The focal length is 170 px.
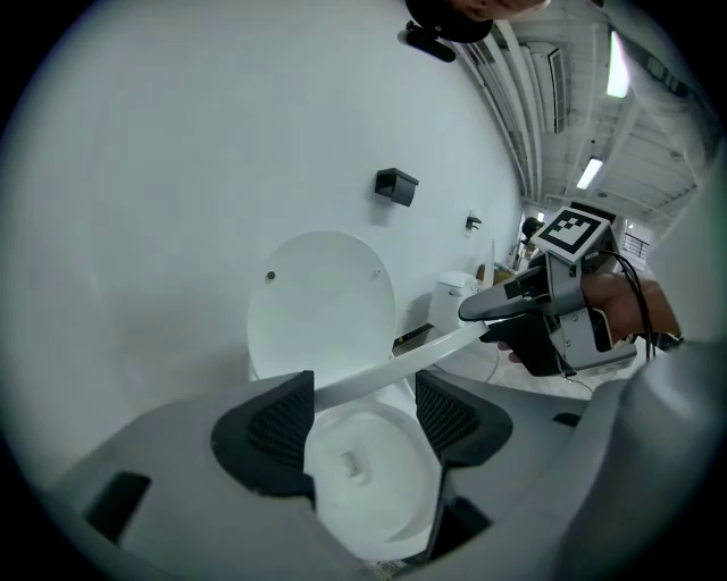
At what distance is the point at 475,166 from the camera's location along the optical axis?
1.165 metres

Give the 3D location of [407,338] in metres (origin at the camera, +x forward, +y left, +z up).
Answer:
(1.352, -0.355, -0.407)

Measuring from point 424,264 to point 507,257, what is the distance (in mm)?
3558

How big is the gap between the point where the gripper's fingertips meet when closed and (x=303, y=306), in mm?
276

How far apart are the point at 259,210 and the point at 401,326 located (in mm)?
1110

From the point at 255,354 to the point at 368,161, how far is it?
769 mm

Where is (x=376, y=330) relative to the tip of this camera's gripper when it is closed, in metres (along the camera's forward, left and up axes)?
(0.344, -0.026, -0.059)

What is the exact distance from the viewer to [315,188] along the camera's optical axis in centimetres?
54.1

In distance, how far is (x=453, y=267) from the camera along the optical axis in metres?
1.468

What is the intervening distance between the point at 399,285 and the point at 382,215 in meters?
0.443

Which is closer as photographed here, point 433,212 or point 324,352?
point 324,352

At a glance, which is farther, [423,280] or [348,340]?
[423,280]

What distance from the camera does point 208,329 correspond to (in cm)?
46.6

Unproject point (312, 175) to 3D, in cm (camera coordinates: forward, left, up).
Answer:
(51.5, 17.5, 39.2)

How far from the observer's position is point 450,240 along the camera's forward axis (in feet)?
4.110

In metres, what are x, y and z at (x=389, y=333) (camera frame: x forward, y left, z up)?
(0.469, -0.071, -0.123)

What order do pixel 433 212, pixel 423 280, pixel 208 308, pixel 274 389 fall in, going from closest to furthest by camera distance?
pixel 274 389, pixel 208 308, pixel 433 212, pixel 423 280

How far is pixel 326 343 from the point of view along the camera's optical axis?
1.289 feet

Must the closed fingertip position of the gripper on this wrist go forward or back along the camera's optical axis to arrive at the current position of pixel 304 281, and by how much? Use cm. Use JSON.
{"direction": "forward", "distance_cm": 23.3}

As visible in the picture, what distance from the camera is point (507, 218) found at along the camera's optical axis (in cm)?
237.0

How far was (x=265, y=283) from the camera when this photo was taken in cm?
29.7

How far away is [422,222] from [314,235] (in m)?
0.827

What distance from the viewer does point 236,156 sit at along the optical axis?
1.152 ft

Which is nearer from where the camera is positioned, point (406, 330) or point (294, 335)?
point (294, 335)

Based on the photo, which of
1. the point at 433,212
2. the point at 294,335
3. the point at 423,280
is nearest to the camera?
the point at 294,335

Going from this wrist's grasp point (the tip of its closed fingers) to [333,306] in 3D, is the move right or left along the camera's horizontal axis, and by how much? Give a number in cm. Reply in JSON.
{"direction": "left", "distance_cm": 7.8}

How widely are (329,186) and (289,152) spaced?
0.606ft
